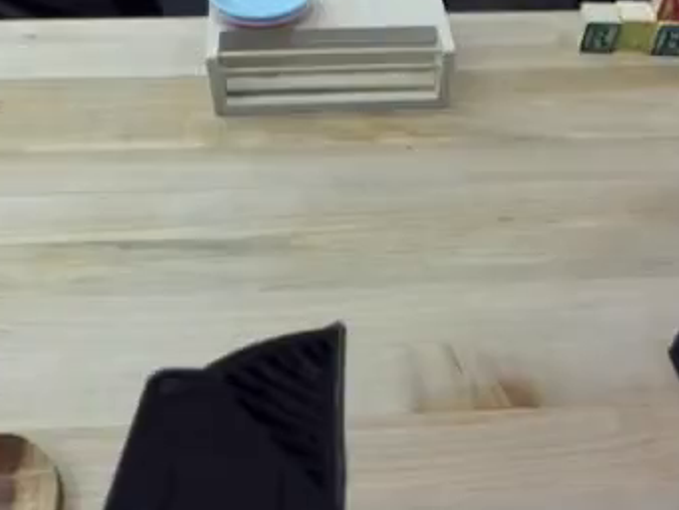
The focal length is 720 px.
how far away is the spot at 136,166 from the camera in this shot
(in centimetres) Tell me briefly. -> That's 53.6cm.
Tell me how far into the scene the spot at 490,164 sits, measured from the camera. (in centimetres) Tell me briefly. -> Looks like 53.9cm.
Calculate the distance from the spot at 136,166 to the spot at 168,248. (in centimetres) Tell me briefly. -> That's roughly 8.7cm.
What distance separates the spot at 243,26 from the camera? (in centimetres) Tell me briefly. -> Close to 55.3cm.
